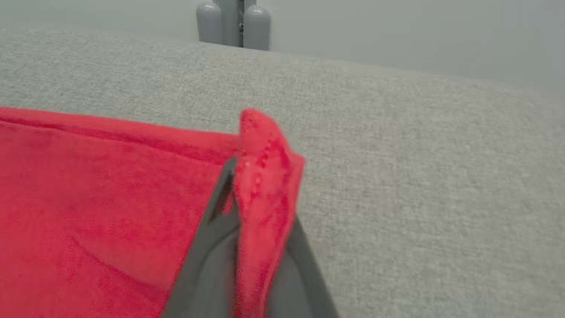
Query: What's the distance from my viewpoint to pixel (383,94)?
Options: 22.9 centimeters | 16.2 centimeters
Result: 22.9 centimeters
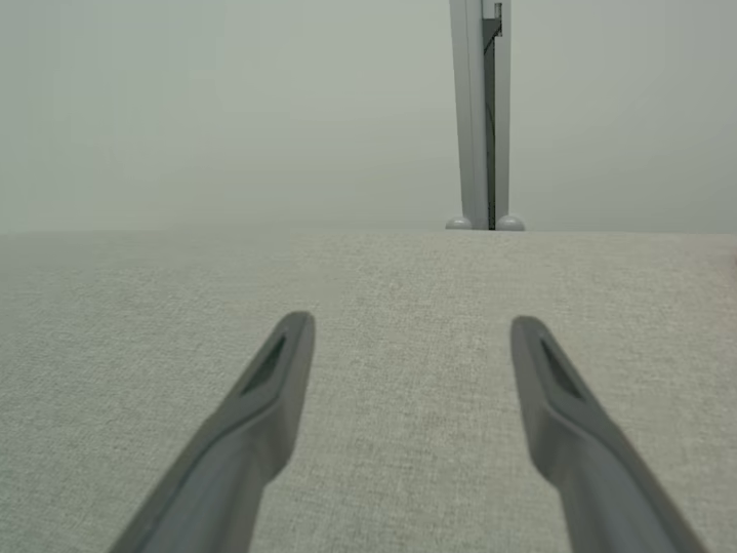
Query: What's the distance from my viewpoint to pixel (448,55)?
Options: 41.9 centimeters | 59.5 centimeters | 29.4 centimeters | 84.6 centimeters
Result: 59.5 centimeters
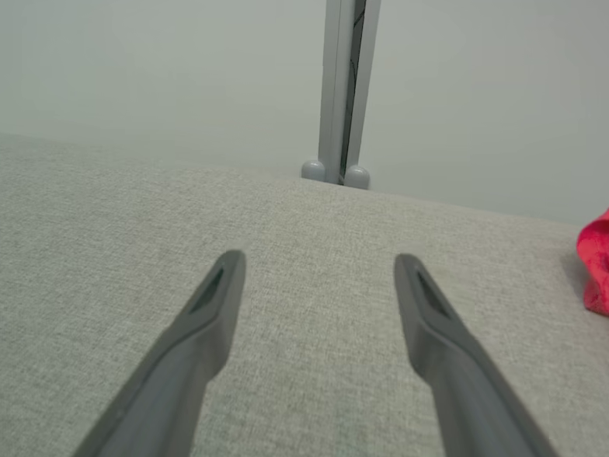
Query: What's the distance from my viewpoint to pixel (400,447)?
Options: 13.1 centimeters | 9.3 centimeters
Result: 13.1 centimeters
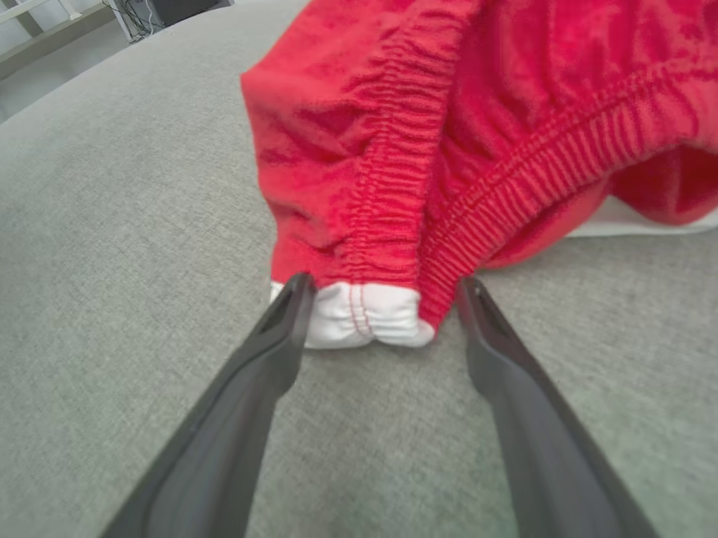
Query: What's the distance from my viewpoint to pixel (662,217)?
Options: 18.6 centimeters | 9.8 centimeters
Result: 9.8 centimeters
